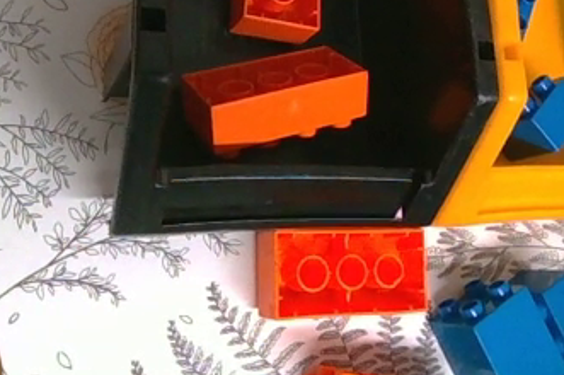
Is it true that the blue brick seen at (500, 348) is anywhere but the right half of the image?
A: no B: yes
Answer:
A
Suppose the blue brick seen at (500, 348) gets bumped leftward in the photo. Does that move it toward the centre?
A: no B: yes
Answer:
B
